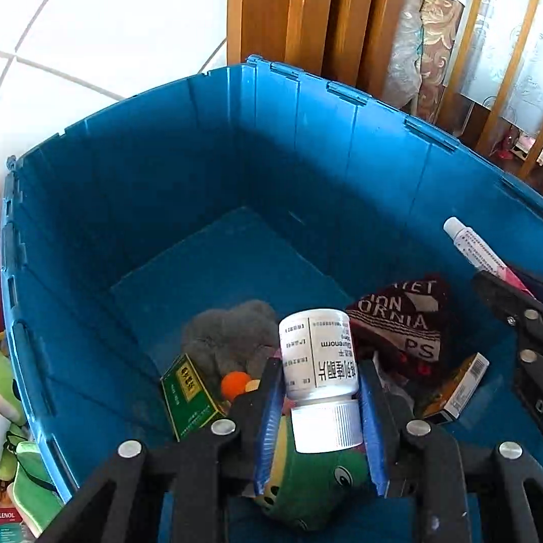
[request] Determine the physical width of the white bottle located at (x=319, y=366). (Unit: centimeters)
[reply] 2.6cm
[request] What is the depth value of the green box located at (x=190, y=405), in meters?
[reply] 0.281m
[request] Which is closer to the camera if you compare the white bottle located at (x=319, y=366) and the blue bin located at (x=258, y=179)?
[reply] the white bottle
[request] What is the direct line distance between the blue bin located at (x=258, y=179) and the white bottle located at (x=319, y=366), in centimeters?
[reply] 48.6cm
